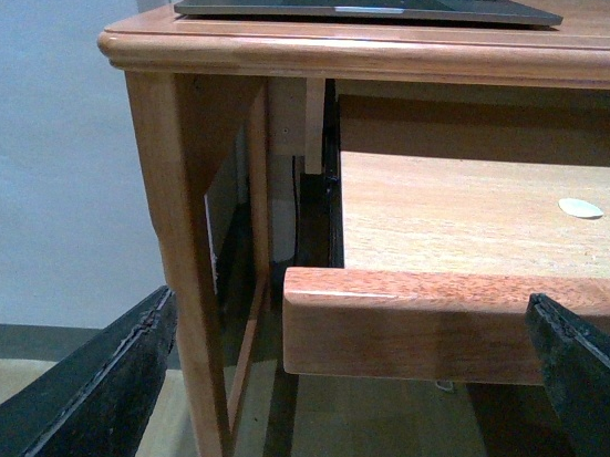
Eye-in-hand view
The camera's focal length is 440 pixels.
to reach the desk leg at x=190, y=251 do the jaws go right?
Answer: No
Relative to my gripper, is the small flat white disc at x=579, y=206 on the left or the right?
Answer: Right
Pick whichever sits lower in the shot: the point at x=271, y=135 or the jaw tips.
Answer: The jaw tips
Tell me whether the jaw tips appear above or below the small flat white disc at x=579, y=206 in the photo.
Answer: Below
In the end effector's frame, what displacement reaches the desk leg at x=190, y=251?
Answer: Left 12.0 centimeters, down 16.5 centimeters and forward 25.9 centimeters
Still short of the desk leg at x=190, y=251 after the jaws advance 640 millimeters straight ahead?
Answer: No
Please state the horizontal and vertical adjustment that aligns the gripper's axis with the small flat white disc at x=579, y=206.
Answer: Right 16.0 centimeters and down 6.4 centimeters
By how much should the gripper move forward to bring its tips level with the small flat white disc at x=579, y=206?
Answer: Around 16.4 centimeters
